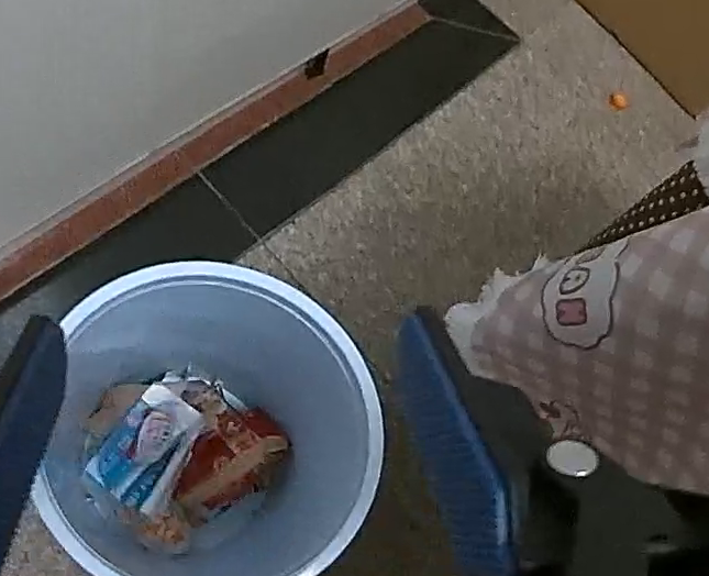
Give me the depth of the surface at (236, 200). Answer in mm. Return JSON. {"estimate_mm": 797}
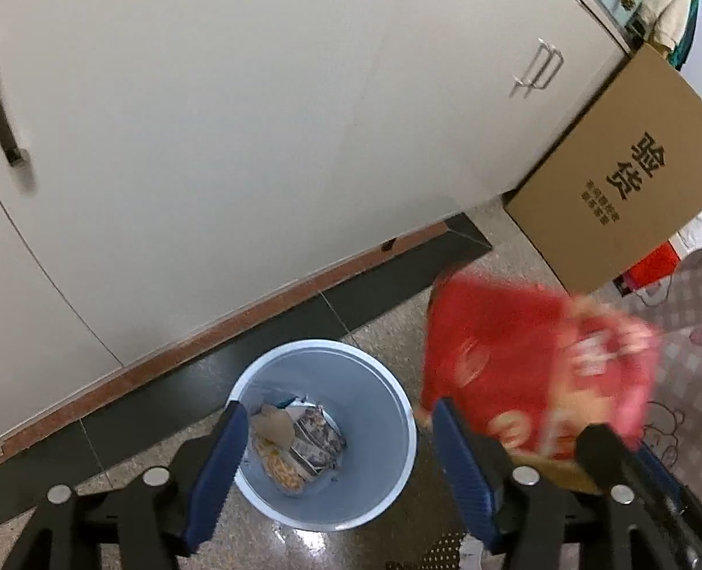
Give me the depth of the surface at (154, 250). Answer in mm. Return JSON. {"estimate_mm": 363}
